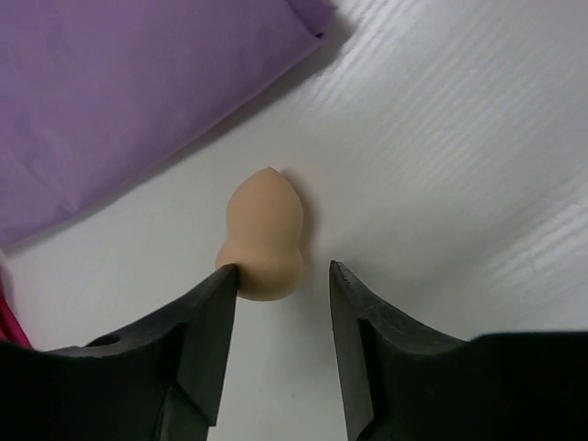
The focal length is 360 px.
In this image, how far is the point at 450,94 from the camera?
5.36 inches

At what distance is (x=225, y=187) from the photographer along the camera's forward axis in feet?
0.59

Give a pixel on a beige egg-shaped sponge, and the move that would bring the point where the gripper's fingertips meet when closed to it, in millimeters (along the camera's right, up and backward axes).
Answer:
[262, 234], offset (-8, 15, 3)

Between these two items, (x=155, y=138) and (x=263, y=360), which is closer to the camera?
(x=155, y=138)

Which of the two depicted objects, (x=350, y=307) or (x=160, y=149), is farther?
(x=160, y=149)

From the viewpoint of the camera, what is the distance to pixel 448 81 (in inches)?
5.32

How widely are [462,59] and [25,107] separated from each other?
206mm

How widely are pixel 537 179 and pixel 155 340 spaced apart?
14.0 cm

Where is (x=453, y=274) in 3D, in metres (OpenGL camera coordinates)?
(0.068, -0.022, -0.156)

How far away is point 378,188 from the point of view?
0.16 metres

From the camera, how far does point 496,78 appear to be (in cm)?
13.0

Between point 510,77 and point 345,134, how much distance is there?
6.3 cm

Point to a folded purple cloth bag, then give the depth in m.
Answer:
(138, 92), 0.155 m

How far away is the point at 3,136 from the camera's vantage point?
0.633 feet

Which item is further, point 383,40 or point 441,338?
point 383,40

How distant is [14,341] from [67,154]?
189 millimetres

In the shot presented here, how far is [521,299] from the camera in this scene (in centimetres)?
14.9

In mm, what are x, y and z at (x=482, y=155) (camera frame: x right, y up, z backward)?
(72, 26, -139)

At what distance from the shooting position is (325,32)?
14.4 centimetres
